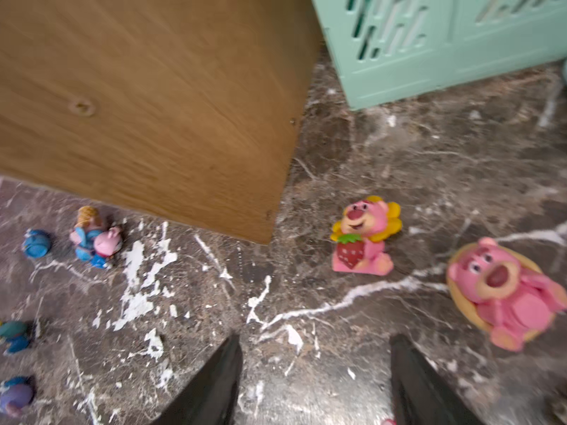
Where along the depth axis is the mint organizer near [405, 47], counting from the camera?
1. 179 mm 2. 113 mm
1.
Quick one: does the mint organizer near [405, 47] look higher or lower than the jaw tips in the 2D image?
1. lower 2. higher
2.
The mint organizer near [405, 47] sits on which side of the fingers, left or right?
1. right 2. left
1.
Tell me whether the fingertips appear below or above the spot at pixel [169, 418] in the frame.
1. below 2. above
2.
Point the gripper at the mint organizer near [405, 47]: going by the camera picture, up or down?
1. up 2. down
1.
